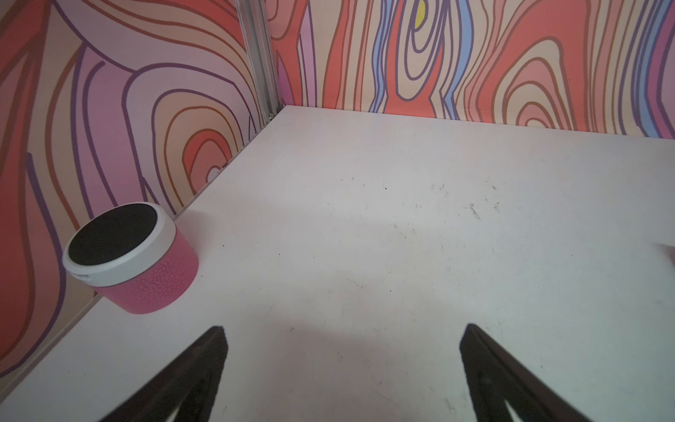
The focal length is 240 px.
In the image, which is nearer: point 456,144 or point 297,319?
point 297,319

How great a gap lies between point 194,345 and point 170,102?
0.30 metres

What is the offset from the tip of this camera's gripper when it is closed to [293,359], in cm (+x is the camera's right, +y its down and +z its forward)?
(-3.1, 4.6, 6.6)

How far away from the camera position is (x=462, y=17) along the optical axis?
347mm

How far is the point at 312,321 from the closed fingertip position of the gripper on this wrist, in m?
0.09

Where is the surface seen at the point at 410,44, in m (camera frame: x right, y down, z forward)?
(0.115, -0.247, 0.382)

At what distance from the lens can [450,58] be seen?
14.97 inches

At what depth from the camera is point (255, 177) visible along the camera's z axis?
30.5 cm

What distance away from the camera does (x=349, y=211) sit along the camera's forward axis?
0.839ft

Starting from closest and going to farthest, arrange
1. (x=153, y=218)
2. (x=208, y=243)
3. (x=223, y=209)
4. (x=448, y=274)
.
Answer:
(x=153, y=218), (x=448, y=274), (x=208, y=243), (x=223, y=209)

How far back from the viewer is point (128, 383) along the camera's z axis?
15.4cm

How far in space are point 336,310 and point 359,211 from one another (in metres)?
0.10

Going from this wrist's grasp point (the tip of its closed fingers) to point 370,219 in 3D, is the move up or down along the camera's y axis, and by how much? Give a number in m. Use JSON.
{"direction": "up", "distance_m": 0.039}

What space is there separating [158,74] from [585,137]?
0.57 meters

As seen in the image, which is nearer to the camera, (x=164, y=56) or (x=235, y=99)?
(x=164, y=56)

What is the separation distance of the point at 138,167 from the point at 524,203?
1.374ft

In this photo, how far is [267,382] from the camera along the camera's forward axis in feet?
0.50

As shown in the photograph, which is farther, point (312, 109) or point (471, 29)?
point (312, 109)

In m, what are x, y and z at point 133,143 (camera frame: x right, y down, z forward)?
(-0.216, -0.063, 0.246)

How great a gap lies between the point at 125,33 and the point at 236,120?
6.63 inches

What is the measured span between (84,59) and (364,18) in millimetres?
353

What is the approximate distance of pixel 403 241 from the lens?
225mm

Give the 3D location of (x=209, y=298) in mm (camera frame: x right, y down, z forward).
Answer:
(-106, 69, 192)

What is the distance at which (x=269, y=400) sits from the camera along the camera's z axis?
145mm

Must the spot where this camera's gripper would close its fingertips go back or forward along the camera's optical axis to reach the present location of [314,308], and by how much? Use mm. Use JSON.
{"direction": "forward", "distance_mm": 89}

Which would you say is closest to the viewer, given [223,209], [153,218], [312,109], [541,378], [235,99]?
[541,378]

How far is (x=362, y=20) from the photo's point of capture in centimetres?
38.0
